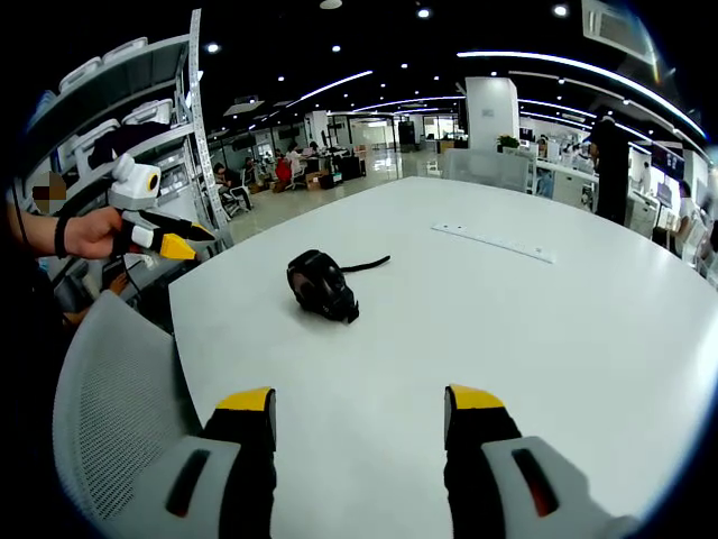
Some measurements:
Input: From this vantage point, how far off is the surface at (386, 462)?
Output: approximately 6.3 in
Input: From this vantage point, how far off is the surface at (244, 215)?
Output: approximately 150.8 in
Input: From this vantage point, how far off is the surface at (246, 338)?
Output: approximately 12.2 in
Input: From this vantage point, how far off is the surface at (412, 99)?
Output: approximately 186.9 in
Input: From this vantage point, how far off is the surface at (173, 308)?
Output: approximately 15.6 in
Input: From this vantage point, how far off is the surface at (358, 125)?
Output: approximately 203.3 in
